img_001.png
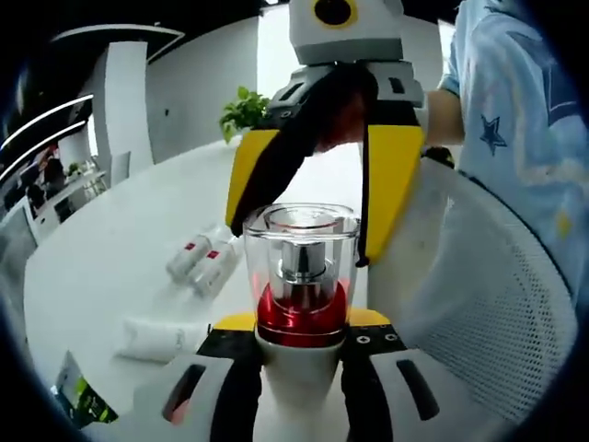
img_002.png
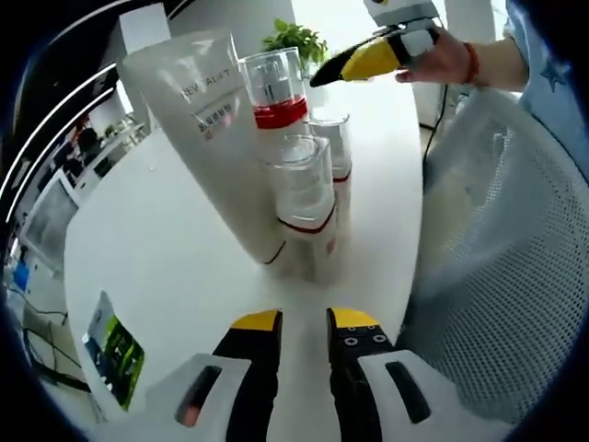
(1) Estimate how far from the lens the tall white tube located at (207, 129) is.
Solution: 2.7 inches
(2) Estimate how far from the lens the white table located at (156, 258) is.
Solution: 8.2 inches
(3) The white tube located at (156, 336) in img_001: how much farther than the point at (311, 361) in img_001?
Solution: 2.6 inches
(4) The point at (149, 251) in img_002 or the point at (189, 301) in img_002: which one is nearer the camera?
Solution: The point at (189, 301) in img_002
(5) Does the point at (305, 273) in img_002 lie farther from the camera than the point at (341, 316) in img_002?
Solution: Yes
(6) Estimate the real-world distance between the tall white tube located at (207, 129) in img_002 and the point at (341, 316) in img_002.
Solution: 4.3 inches
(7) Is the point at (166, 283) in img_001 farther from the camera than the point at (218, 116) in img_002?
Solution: Yes
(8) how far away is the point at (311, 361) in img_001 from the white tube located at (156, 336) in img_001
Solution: 7.0 inches
